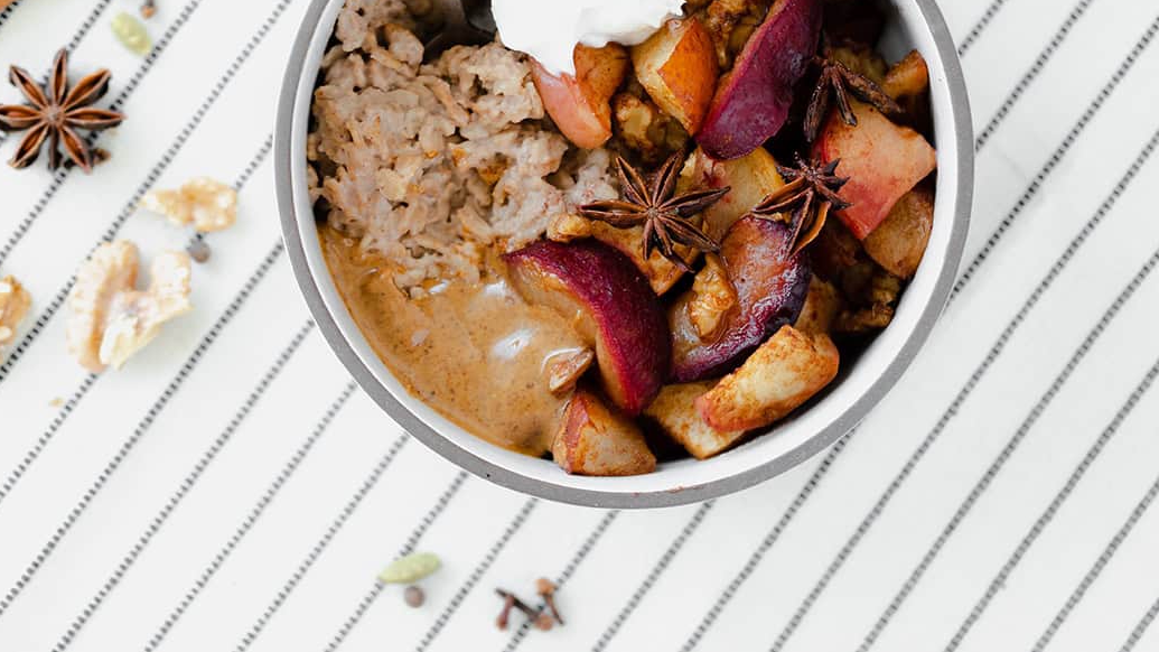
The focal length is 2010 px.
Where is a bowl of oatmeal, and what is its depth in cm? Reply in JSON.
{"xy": [625, 161], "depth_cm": 45.9}
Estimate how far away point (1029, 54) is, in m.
0.50
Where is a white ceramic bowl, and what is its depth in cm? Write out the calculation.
Position in the image: (899, 38)
Endpoints: (281, 215), (969, 140)
Apparent size = √((969 - 281)² + (215 - 140)²) = 692 px
Actual size ≈ 14.9 cm
Distance = focal length × actual size / apparent size = 2010 × 14.9 / 692 = 43.3 cm
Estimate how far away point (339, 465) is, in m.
0.50
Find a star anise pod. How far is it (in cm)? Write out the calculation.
Position in the image: (657, 210)
Endpoints: (590, 202), (718, 245)
Apparent size = √((718 - 590)² + (245 - 202)²) = 135 px
Actual size ≈ 3.0 cm
Distance = focal length × actual size / apparent size = 2010 × 3.0 / 135 = 44.7 cm
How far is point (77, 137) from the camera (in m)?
0.49
